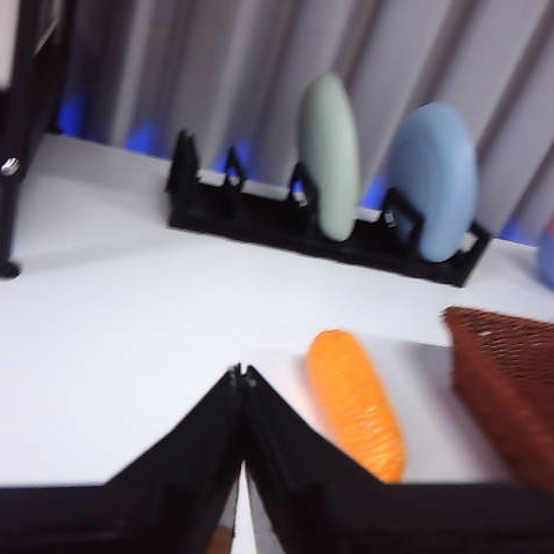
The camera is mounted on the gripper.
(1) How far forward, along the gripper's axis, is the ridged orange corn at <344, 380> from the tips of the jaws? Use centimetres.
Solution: 21 centimetres forward.
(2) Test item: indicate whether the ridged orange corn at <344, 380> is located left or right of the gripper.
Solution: Right, no doubt.
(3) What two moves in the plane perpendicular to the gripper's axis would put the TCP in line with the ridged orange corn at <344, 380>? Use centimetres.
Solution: It's 7 centimetres right and 13 centimetres down in the gripper's frame.
